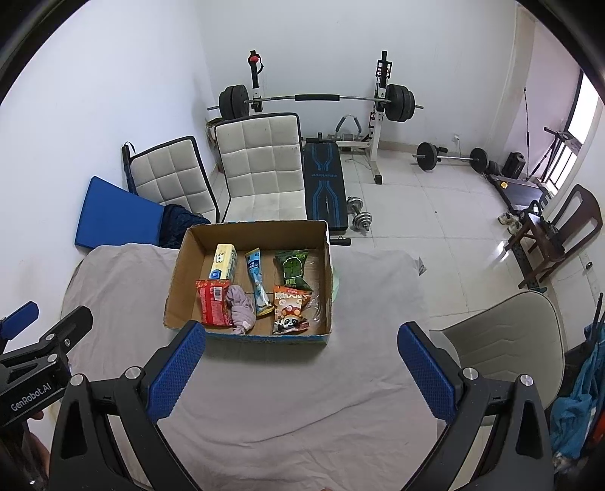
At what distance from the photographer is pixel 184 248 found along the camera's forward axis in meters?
0.50

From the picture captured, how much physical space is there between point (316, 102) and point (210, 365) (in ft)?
6.50

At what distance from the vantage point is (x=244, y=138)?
944 mm

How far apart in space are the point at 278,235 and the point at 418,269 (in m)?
0.37

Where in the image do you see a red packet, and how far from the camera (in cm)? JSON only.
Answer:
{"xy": [211, 302], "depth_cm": 46.9}

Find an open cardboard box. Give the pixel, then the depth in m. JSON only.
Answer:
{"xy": [178, 271], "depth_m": 0.470}

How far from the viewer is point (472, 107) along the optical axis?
148.6cm

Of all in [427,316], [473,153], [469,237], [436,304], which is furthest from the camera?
[473,153]

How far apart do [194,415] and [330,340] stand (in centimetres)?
34.2

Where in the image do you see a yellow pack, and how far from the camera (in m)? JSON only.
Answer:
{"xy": [223, 261], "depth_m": 0.509}

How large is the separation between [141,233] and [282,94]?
5.148 feet

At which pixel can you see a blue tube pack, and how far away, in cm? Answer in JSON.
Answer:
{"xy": [258, 278], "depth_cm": 53.6}

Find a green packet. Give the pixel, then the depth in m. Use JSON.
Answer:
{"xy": [293, 268], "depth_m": 0.513}

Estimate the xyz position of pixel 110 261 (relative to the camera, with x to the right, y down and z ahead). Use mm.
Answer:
(-637, 26, 588)

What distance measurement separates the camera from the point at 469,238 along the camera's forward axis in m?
1.47

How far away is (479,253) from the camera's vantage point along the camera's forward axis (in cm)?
139.3

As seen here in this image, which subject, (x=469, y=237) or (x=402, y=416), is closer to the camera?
(x=402, y=416)

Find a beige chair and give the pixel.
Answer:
(503, 340)

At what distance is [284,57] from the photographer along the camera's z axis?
4.441ft

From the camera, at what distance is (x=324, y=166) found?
1.66m

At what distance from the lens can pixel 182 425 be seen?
34.8cm

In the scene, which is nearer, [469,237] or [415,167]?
[469,237]

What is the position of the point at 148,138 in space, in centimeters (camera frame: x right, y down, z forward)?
(-83.9, -63.4, 96.3)
